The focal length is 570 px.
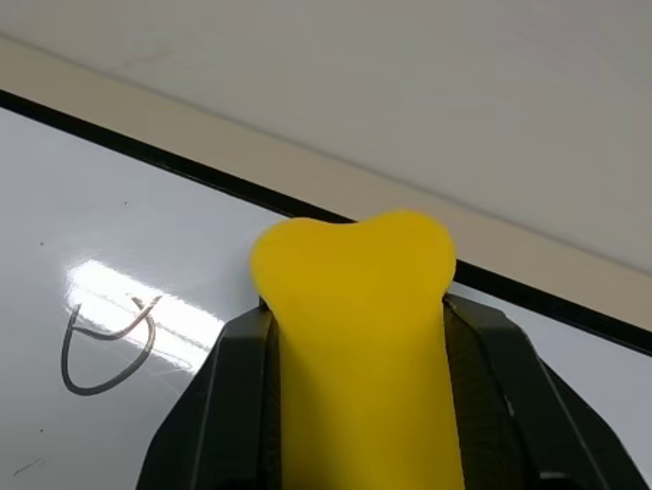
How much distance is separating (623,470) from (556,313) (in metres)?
0.050

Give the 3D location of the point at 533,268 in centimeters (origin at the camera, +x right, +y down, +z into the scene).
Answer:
(4.3, 0.5, 11.9)

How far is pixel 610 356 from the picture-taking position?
10.6cm

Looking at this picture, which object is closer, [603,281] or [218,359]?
[218,359]

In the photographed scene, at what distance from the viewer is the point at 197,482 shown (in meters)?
0.061

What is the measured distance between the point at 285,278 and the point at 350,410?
2.5cm

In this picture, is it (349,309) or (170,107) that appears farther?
(170,107)

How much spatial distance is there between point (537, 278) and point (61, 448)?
100 millimetres

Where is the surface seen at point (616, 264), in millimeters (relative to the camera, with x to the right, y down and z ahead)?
(65, 4, 129)

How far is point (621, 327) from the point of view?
0.111 m

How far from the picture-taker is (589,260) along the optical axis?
0.126 m

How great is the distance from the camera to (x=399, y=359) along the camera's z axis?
0.094 meters

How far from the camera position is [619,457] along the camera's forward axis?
0.215ft

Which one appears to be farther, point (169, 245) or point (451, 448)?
point (169, 245)

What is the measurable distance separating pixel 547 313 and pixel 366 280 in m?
0.038

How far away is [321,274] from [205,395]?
36 mm

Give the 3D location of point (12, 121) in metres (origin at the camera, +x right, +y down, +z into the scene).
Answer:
(-0.077, -0.030, 0.137)

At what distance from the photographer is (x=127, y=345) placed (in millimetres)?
116

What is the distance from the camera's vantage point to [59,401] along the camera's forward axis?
110 mm

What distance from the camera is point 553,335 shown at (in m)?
0.108
